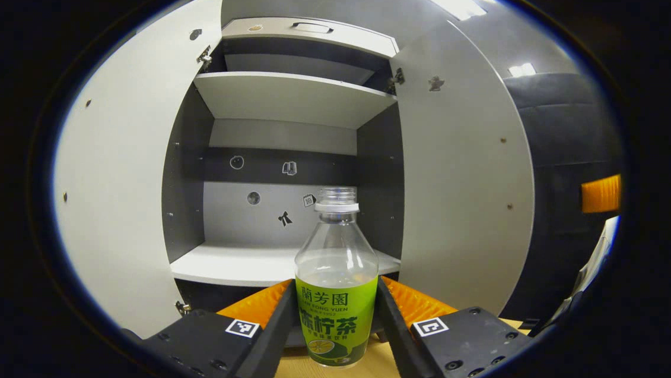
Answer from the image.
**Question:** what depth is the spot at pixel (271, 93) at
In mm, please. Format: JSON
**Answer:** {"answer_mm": 394}

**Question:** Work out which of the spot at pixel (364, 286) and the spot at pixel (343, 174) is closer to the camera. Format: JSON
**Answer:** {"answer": "spot at pixel (364, 286)"}

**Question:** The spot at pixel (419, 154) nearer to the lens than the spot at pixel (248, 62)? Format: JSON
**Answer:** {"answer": true}

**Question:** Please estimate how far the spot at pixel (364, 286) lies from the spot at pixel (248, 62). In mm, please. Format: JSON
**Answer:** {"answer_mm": 660}

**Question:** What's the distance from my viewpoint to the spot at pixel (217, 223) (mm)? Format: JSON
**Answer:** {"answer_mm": 490}

